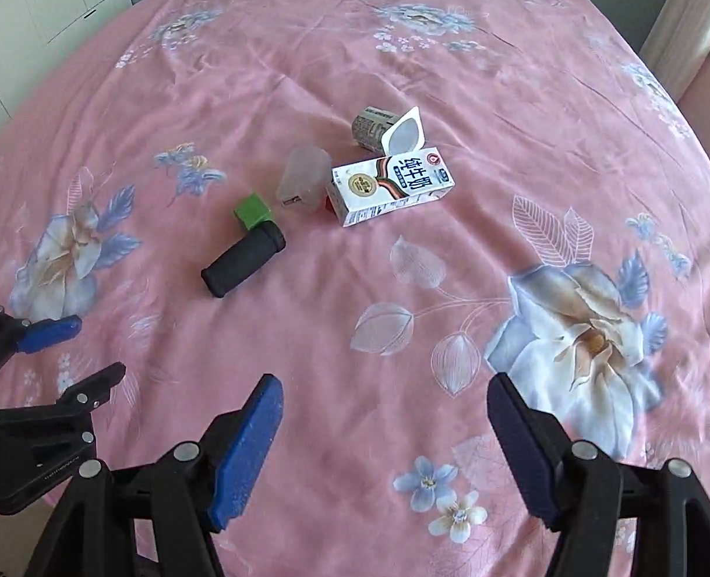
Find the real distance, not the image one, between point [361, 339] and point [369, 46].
519mm.
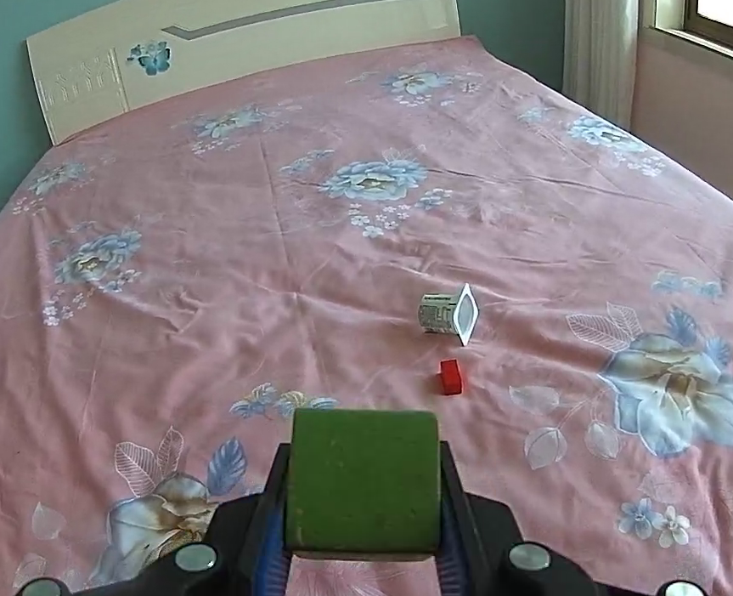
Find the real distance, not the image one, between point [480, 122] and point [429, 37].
1001mm.
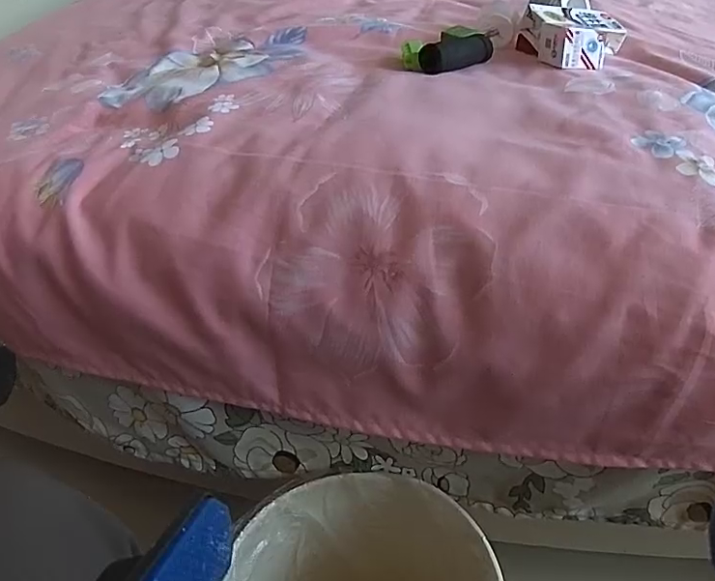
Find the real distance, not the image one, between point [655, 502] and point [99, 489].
794mm.
